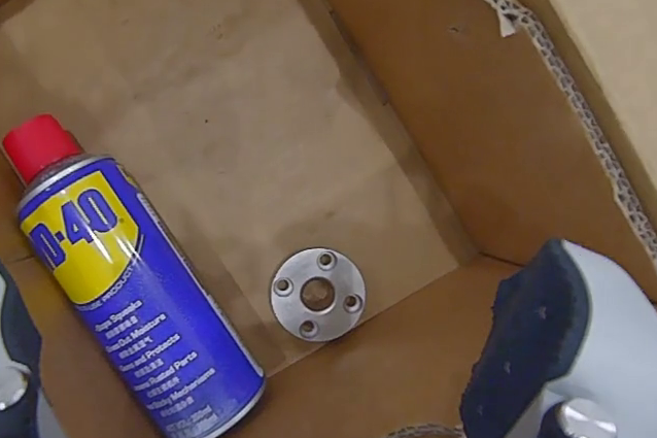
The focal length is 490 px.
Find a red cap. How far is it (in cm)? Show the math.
Location: (40, 146)
Edge pixels: (10, 161), (66, 130)
Span in pixels = √((66 − 10)² + (161 − 130)²) = 64 px
Actual span ≈ 3.3 cm
Distance from the camera = focal length × actual span / span in pixels = 490 × 3.3 / 64 = 25.3 cm
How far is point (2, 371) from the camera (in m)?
0.087
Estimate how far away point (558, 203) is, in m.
0.183
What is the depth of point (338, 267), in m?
0.297
